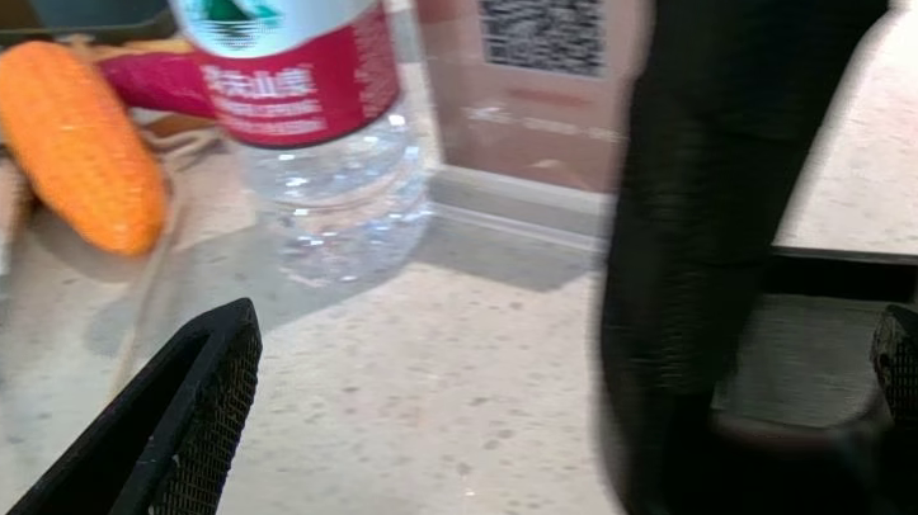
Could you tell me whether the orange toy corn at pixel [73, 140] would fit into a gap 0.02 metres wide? no
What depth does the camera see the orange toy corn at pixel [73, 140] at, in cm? 32.3 centimetres
